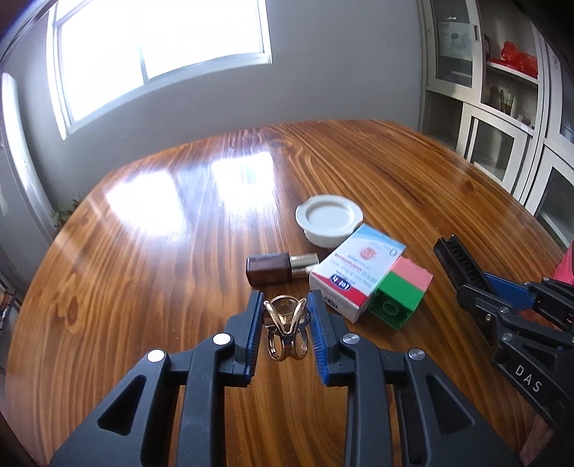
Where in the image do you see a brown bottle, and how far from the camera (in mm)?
(269, 268), 172 mm

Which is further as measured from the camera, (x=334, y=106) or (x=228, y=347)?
(x=334, y=106)

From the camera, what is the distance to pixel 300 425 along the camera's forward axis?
10.0cm

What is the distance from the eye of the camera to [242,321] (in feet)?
0.299

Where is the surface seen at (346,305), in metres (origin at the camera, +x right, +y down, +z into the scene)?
(0.043, 0.044, 0.141)

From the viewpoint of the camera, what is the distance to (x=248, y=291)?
18.0 centimetres

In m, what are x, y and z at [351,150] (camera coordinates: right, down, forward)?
(0.132, -0.174, 0.390)

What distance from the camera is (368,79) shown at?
0.927m

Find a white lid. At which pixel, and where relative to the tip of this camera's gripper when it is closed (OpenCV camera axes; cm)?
(328, 217), offset (4.5, -5.7, 8.3)

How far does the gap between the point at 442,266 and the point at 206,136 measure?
117.2 centimetres

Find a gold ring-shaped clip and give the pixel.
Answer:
(286, 325)

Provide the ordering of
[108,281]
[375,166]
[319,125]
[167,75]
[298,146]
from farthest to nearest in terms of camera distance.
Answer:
[167,75] > [319,125] > [298,146] > [375,166] > [108,281]

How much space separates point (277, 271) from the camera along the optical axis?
17.2 centimetres

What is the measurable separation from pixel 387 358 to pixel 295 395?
0.078m

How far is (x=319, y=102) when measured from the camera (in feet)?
3.291

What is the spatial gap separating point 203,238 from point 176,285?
0.219ft

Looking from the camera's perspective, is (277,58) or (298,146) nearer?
(298,146)

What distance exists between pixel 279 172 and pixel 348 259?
0.221 meters

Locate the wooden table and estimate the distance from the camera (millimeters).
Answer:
[143,287], 189 millimeters

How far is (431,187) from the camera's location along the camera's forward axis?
279 millimetres

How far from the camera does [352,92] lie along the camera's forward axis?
975mm

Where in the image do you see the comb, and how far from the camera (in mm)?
[457,259], 135 mm
